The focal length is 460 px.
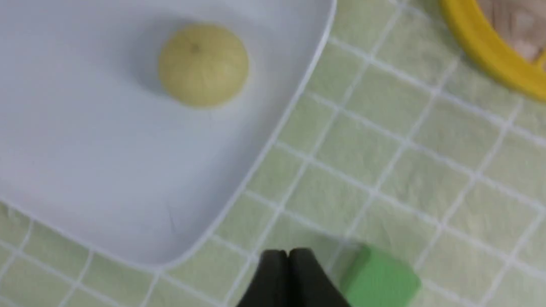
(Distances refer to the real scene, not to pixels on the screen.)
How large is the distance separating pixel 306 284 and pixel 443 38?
24.6cm

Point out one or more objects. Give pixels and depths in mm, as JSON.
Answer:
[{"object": "woven lid", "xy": [500, 66], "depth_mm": 278}, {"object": "white square plate", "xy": [61, 127], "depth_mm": 314}, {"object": "small green cube", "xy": [379, 283], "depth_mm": 269}]

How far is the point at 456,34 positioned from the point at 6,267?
1.124 ft

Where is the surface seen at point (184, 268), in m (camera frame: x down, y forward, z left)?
(0.079, 0.314, 0.061)

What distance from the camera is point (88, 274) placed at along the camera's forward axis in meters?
0.320

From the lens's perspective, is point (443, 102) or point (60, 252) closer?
point (443, 102)

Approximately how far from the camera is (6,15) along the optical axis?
31.4cm

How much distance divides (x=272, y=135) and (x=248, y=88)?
3.8 cm

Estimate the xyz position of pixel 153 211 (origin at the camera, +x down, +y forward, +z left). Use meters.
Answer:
(0.039, 0.309, 0.081)

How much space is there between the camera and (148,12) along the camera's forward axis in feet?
1.001

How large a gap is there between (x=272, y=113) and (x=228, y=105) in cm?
3.1

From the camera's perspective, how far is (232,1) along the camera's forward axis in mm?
299

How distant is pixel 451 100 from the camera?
0.295m

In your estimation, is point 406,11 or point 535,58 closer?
point 535,58

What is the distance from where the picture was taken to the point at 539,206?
0.292 meters

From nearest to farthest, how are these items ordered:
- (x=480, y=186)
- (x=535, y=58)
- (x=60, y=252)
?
(x=535, y=58)
(x=480, y=186)
(x=60, y=252)

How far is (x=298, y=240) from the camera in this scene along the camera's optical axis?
307 mm

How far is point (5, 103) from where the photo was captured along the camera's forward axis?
1.037ft
